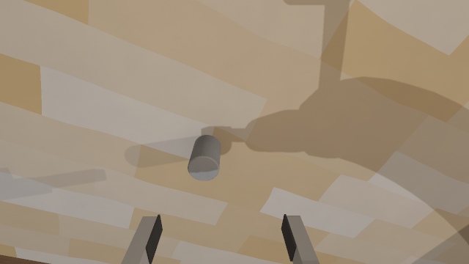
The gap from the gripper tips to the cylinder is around 2.1 inches.
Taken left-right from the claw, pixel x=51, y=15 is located 4.9 inches to the left.
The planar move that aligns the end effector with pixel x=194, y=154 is 1.0 inches to the left and 0.5 inches up.
